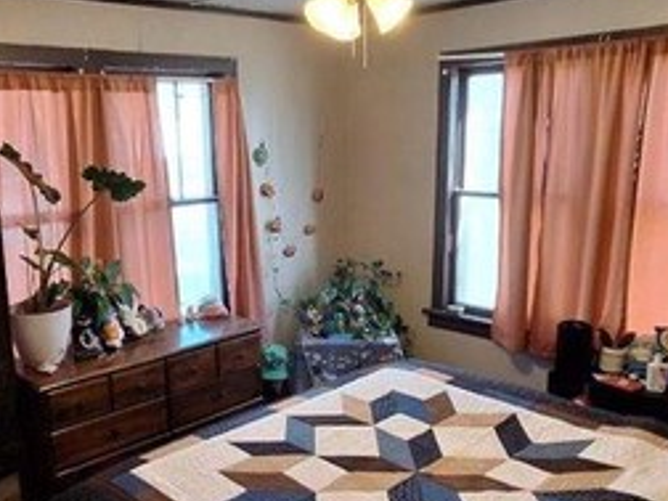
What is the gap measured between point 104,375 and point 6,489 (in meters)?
0.61

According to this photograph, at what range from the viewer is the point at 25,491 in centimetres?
257

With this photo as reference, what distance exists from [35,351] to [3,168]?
30.2 inches

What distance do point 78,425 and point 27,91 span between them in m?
1.40

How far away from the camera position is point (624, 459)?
81.5 inches

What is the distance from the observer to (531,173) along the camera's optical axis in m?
3.42

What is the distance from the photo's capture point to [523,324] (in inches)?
139

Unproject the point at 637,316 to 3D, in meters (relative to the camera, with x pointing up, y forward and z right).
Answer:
(-0.30, 3.22, 1.34)

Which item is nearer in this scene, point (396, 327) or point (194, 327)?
point (194, 327)

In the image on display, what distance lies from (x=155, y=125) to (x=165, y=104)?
0.61 feet

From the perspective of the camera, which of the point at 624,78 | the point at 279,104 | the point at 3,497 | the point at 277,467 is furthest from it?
the point at 279,104

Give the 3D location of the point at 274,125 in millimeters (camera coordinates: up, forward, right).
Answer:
(698, 3809, -358)

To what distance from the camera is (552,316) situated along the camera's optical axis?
11.3 ft

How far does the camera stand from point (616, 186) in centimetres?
319

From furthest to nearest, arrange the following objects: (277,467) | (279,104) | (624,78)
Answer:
(279,104)
(624,78)
(277,467)

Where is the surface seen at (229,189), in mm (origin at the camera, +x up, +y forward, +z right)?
(321, 3556, -575)

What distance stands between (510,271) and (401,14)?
1801 mm

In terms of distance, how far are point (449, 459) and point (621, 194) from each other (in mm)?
1678

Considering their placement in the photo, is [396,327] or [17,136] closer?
[17,136]

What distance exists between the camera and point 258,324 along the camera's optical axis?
11.2 feet

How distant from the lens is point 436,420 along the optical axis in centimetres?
233

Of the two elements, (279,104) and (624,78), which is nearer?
(624,78)

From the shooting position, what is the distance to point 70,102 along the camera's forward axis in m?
2.85
